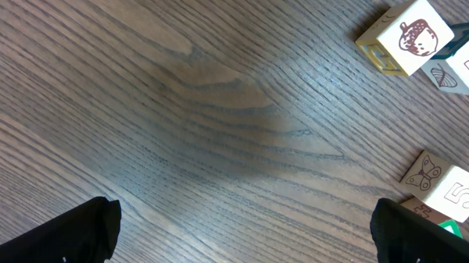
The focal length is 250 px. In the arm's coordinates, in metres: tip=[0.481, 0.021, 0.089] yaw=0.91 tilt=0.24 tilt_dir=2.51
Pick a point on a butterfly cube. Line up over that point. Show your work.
Butterfly cube: at (448, 188)
Spot straight below the gripper: (236, 142)
Error right in the image ≈ 0.134 m
Error up in the image ≈ -0.020 m
Image right, in the arm's axes = (cos(yaw), sin(yaw)) = (cos(0.91), sin(0.91)) = (0.614, 0.790)
Image up, in the arm's axes = (-sin(yaw), cos(yaw)) = (-0.790, 0.614)
Move = error right * image right + error up * image up = 0.134 * (0.614, 0.790) + (-0.020) * (-0.790, 0.614) = (0.098, 0.094) m
Goal = tip + move = (0.481, 0.021) + (0.098, 0.094) = (0.579, 0.115) m
Distance to move = sqrt(0.098^2 + 0.094^2) = 0.136 m
Lined up to begin with (within 0.02 m)? 0.136 >= 0.02, so no
